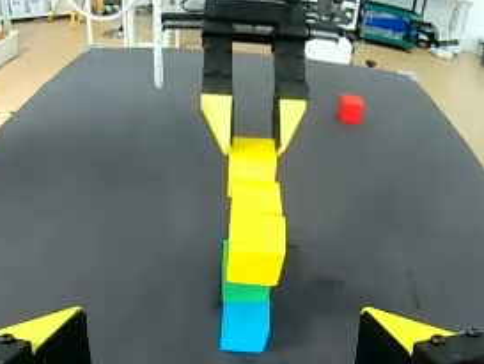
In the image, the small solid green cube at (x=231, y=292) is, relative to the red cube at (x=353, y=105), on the left.
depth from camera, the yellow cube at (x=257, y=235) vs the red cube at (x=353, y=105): closer
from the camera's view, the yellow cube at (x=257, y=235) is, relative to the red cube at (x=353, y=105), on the left.
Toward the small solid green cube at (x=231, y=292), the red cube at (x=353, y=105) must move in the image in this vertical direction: down.
